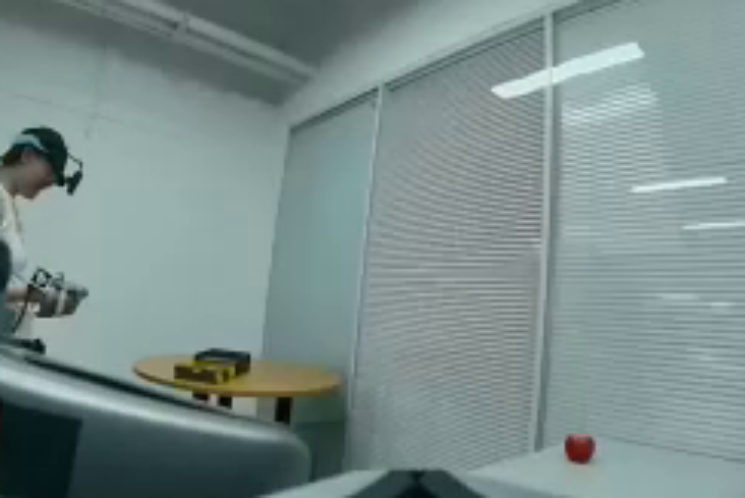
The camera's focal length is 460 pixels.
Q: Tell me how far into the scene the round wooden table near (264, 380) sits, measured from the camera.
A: 204.6 cm
